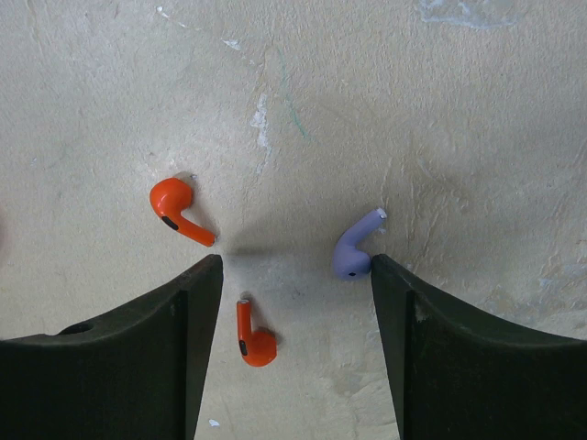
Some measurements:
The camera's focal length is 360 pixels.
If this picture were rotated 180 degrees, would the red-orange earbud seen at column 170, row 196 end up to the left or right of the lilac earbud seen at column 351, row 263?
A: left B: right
B
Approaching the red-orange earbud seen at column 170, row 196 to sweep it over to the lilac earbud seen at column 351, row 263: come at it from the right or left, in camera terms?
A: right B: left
B
